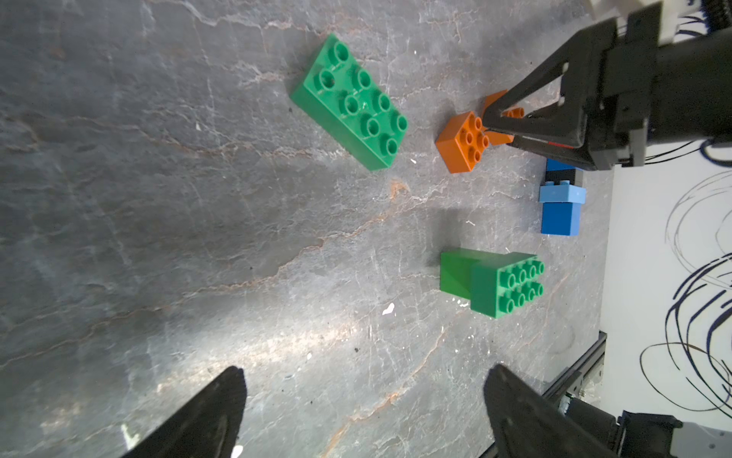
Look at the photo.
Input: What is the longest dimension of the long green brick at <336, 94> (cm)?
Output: 6.0
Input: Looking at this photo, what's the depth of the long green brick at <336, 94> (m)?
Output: 0.130
